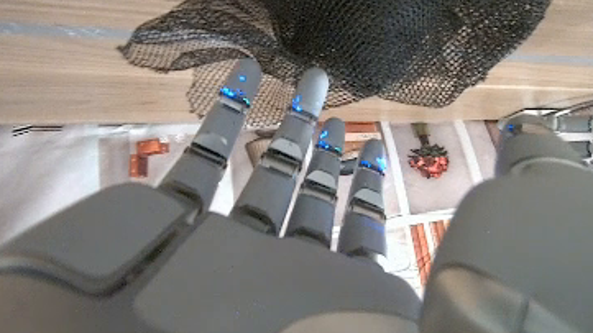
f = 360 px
Input: How much extra depth does point (508, 109) have over point (179, 102), in cm?
Output: 18.4 centimetres
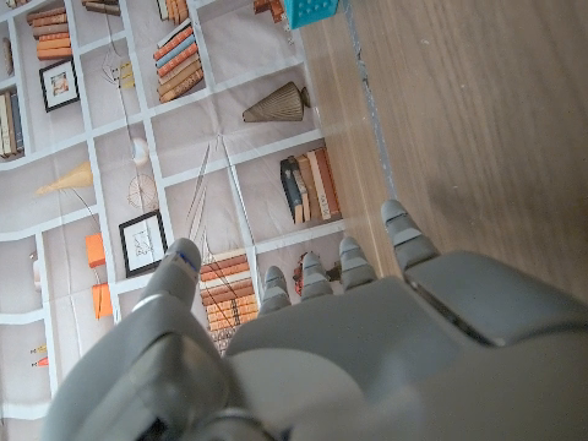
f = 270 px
Input: How much extra depth does point (344, 123) have over point (461, 217), in cm?
Output: 20.3 centimetres
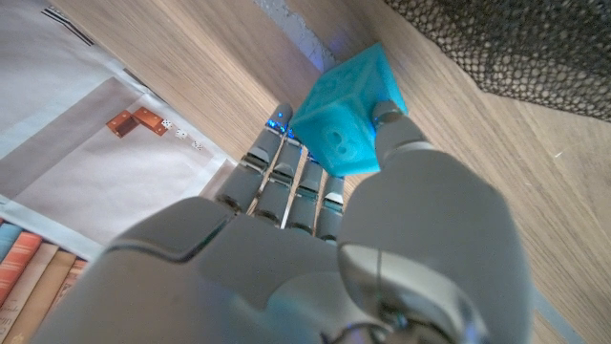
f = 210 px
Input: How much extra depth does point (111, 193) have over point (524, 103), in cm?
Output: 16.3 centimetres
